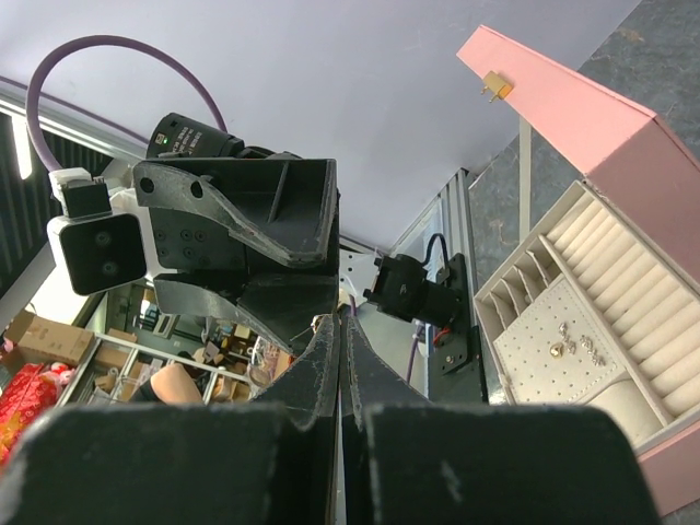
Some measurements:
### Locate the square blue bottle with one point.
no square blue bottle in this image

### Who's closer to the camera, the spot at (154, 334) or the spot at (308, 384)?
spot at (308, 384)

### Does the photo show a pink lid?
yep

